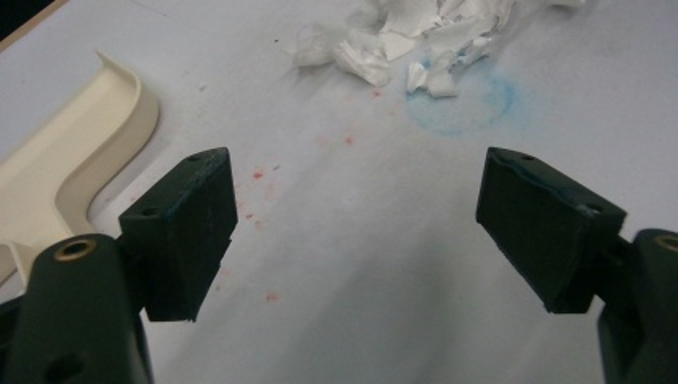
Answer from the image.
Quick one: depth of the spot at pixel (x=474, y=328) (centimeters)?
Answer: 10.8cm.
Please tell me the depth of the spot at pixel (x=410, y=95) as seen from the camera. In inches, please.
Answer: 6.3in.
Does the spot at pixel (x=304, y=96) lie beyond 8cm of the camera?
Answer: Yes.
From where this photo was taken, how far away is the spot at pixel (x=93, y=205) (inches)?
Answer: 7.1in.
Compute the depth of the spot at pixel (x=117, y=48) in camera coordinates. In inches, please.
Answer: 10.3in.
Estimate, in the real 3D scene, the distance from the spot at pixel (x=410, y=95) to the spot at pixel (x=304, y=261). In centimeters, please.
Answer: 8.9cm.
